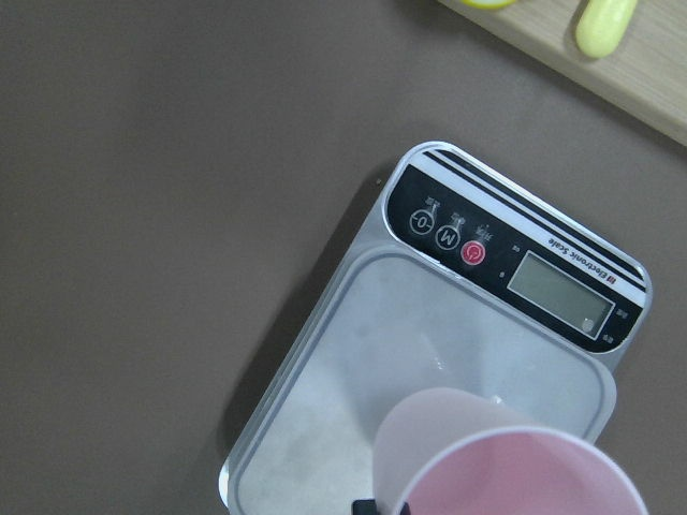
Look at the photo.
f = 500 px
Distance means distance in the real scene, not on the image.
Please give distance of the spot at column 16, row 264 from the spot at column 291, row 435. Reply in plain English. Roughly 15.4 cm.
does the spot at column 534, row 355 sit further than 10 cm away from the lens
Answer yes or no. Yes
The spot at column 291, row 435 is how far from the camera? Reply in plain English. Depth: 22.1 cm.
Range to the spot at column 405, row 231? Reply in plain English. It's roughly 23.3 cm from the lens.
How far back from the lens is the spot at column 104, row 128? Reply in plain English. Its depth is about 23.7 cm.
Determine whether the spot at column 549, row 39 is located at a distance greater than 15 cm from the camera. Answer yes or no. Yes
